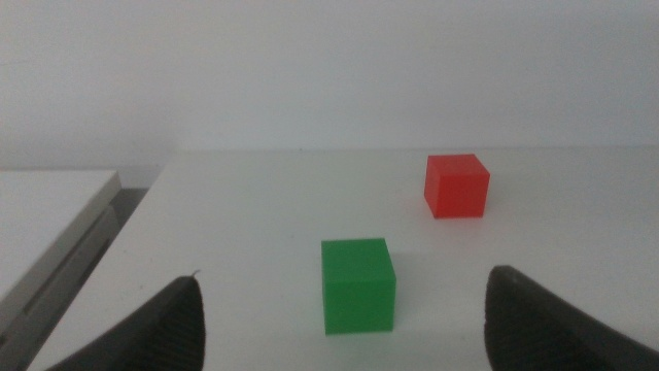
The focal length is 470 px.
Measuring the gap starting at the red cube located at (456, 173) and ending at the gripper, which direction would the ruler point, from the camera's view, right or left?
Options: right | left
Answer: left
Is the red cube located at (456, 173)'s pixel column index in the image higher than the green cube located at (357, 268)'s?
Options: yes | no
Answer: yes
